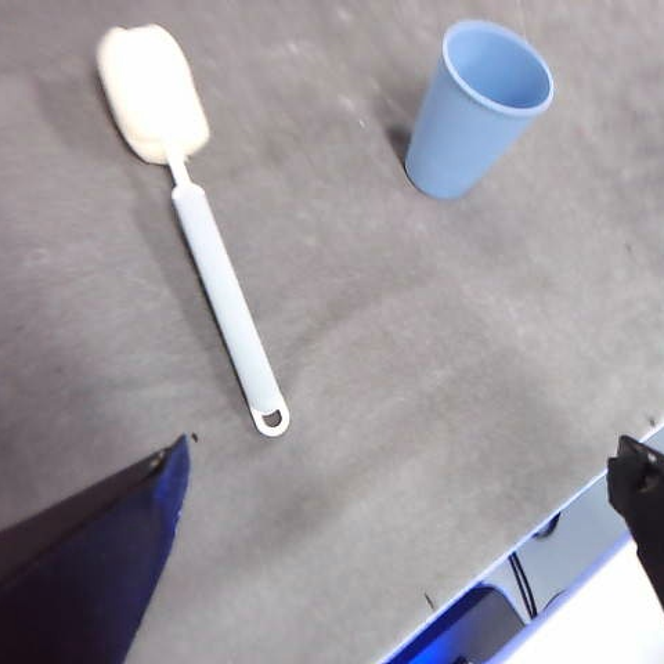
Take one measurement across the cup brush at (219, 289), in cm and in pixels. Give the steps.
Actual size ~ 26.8 cm
Opposite edges: (130, 29), (269, 435)
Apparent size = sqrt((269 - 130)**2 + (435 - 29)**2) = 429 px
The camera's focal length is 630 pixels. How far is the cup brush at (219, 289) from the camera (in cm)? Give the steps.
Distance from the camera = focal length * actual size / apparent size = 630 * 26.8 / 429 = 39.4 cm
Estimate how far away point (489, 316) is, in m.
0.457
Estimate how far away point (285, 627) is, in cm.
31.7
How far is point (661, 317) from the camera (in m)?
0.519
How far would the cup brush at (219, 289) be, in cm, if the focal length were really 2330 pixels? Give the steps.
Distance from the camera = focal length * actual size / apparent size = 2330 * 26.8 / 429 = 145.6 cm
